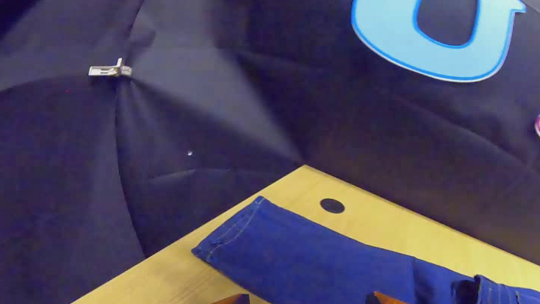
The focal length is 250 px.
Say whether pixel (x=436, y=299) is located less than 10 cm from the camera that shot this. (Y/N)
N.
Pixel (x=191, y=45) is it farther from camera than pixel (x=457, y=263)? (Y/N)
Y.
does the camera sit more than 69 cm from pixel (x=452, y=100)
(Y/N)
N.
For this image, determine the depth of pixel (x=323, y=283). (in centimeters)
~27.8 cm.
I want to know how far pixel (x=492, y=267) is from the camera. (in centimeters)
~30.3 cm.
